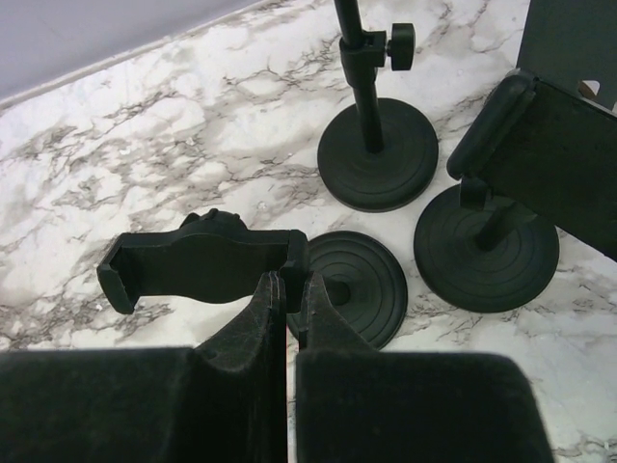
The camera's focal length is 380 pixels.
which nearer the point at column 590, row 419 vs the point at column 378, row 17: The point at column 590, row 419
which nearer the point at column 289, row 292 vs the point at column 308, row 56: The point at column 289, row 292
which nearer the point at column 199, row 33 vs the point at column 579, row 14: The point at column 579, row 14
sensor-to-point at column 510, row 253 distance: 0.299 m
real distance the point at column 199, row 33 to the point at column 579, row 14: 0.395 m
